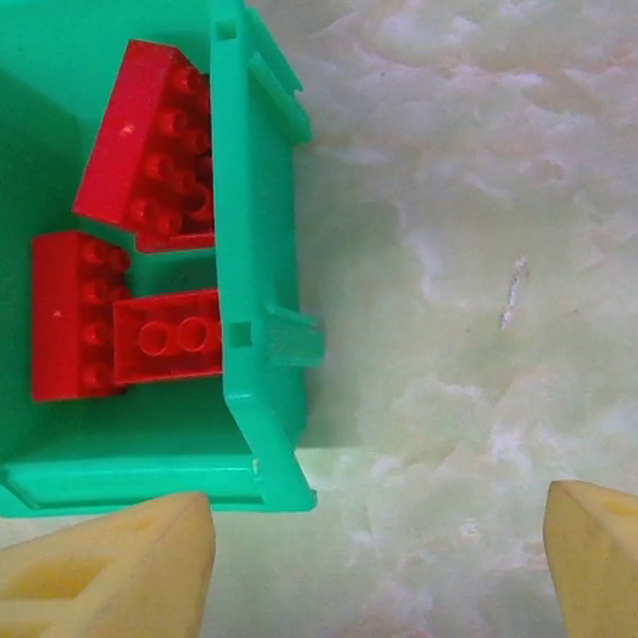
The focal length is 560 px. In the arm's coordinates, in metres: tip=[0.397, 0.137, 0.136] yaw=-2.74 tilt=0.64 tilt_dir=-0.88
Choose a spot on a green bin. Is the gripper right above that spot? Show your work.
Green bin: pixel (12, 58)
Where the gripper would land: (445, 444)
Error right in the image: about -0.148 m
Error up in the image: about 0.145 m
Image right, in the arm's axes = (cos(yaw), sin(yaw)) = (cos(-2.74), sin(-2.74)) = (-0.920, -0.391)
Image up, in the arm's axes = (-sin(yaw), cos(yaw)) = (0.391, -0.920)
Move = error right * image right + error up * image up = -0.148 * (-0.920, -0.391) + 0.145 * (0.391, -0.920) = (0.193, -0.076) m
Target = tip + move = (0.397, 0.137) + (0.193, -0.076) = (0.590, 0.061) m
Distance to move = sqrt(0.193^2 + (-0.076)^2) = 0.207 m
Lined up (within 0.02 m)? 0.207 >= 0.02, so no
